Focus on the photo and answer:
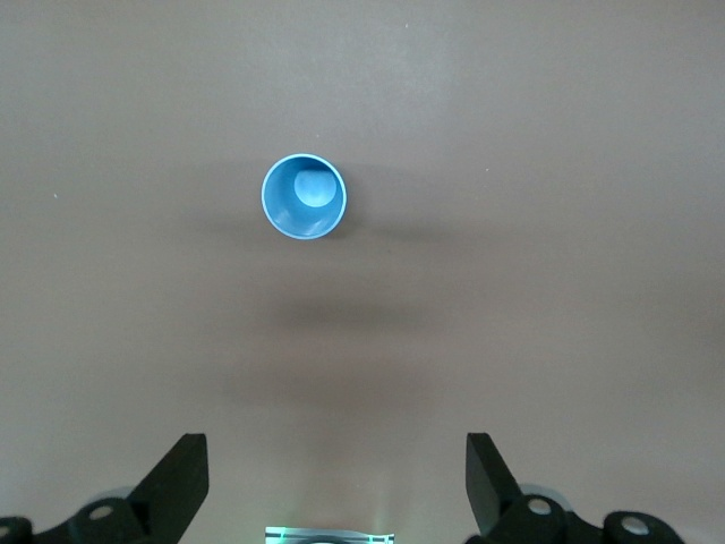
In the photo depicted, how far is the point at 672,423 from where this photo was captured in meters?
0.624

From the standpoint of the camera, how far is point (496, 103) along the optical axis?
0.483 m

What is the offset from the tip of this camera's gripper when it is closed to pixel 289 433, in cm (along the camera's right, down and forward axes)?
(-9.9, 16.1, 46.1)

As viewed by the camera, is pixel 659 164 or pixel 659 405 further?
pixel 659 405

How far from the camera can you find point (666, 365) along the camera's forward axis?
592 mm

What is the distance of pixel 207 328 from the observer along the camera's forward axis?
57.0cm

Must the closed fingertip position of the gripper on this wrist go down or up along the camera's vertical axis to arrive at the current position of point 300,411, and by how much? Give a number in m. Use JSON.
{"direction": "down", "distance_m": 0.127}

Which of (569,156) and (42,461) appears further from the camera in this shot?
(42,461)

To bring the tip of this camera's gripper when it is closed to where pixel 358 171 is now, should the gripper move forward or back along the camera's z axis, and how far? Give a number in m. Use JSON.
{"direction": "forward", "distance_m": 0.343}

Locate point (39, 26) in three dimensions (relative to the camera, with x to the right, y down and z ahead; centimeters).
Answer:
(-34.1, -26.1, 45.6)

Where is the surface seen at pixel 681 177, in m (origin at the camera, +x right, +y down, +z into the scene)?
(0.369, -0.117, 0.509)

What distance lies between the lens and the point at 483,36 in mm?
461

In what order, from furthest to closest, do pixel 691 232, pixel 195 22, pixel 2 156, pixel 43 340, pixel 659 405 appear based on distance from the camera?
pixel 659 405, pixel 43 340, pixel 691 232, pixel 2 156, pixel 195 22

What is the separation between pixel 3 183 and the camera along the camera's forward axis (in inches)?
20.00

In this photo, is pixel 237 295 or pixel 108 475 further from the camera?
pixel 108 475

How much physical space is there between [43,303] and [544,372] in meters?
0.664

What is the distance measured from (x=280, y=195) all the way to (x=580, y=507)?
64.4 cm

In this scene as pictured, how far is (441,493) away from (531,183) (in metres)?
0.471

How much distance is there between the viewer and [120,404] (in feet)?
1.997

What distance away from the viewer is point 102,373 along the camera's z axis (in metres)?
0.592

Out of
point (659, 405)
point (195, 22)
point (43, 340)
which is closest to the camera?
point (195, 22)

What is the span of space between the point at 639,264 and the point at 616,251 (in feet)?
0.120

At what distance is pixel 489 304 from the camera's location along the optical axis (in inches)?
22.08

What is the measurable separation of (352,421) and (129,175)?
16.77 inches

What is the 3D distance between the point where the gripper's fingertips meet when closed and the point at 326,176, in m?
0.387

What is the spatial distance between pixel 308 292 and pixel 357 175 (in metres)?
0.159

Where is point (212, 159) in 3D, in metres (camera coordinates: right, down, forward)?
(-0.176, -0.135, 0.502)
